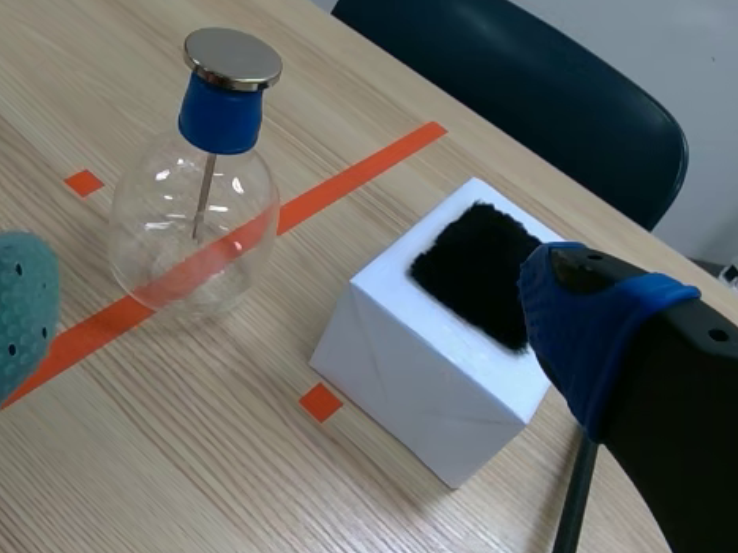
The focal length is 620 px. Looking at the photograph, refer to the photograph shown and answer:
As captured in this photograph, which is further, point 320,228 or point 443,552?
point 320,228

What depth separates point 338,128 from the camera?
545 millimetres

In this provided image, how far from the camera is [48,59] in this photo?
1.547 ft

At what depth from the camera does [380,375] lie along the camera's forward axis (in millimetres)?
340

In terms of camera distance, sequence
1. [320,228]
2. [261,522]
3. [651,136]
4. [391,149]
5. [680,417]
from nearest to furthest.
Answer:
[680,417], [261,522], [320,228], [391,149], [651,136]

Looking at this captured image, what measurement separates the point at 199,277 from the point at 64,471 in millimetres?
114

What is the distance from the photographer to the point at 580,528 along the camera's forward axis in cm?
34.0

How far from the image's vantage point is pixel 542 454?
39.1 centimetres

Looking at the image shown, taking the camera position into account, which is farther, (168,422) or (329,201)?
(329,201)

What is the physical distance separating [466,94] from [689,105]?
1001 mm

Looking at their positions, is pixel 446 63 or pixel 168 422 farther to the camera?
pixel 446 63

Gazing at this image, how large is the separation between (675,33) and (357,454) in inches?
51.98

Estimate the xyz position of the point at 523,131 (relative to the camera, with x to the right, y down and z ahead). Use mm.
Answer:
(167, -157, 667)

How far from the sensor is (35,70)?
45.8 cm

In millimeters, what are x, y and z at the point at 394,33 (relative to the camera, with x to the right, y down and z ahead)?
(29, -278, 696)

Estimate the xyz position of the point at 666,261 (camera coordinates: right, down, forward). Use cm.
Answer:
(27.6, -1.4, 58.2)

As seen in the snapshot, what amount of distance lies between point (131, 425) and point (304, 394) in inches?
3.77

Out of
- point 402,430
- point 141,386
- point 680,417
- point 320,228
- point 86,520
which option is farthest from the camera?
point 320,228

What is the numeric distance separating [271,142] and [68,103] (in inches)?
6.11

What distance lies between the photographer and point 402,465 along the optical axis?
0.352 m

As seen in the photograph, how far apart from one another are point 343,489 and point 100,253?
0.660 feet

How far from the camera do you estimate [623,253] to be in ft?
1.861

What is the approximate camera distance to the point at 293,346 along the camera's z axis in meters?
0.378
